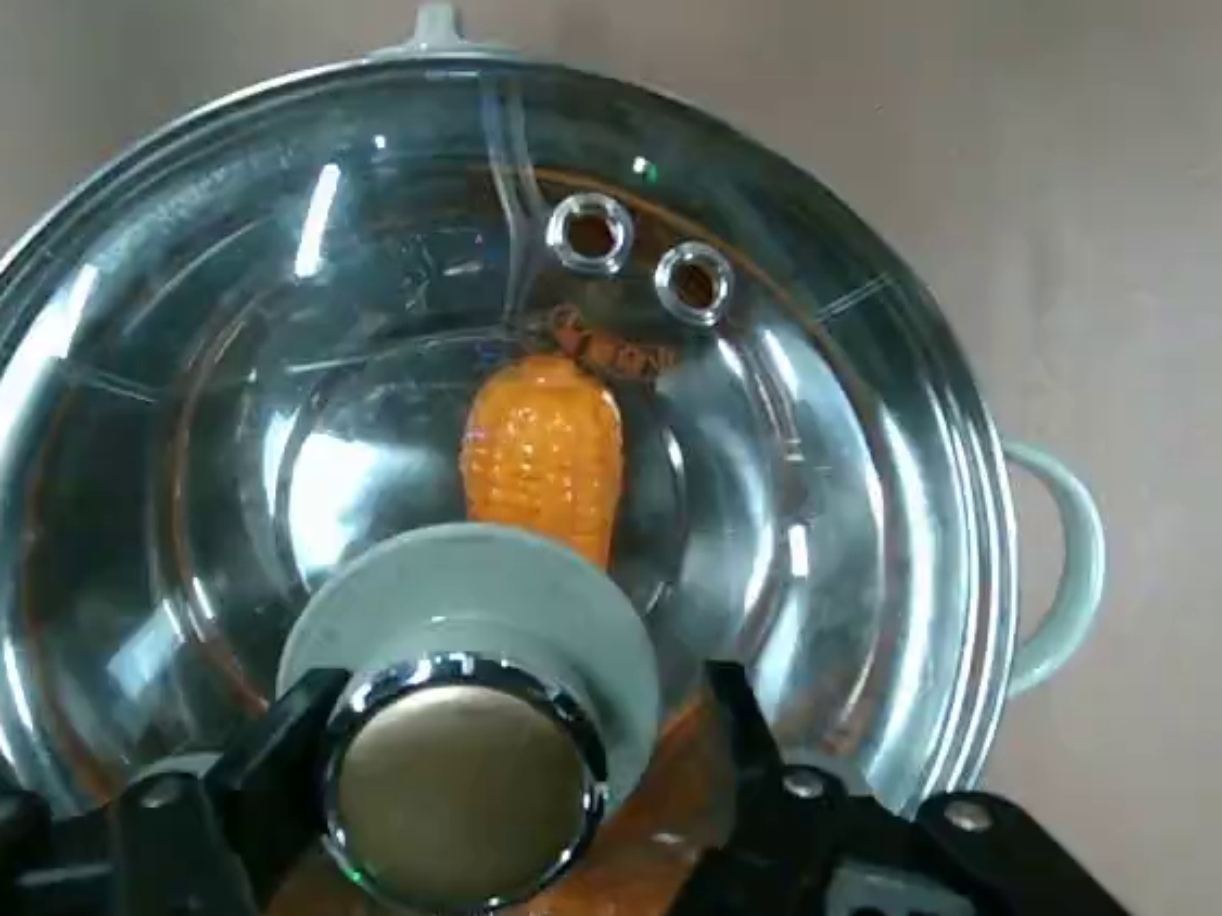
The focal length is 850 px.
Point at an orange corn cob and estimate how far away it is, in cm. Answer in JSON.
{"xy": [543, 456], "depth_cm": 23.5}
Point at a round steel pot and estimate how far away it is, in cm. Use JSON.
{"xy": [962, 517], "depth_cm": 20.3}
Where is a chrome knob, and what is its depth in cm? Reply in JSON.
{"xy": [465, 786], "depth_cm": 12.3}
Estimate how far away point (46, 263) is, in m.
0.17
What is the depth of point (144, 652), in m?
0.22
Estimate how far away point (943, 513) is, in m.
0.20
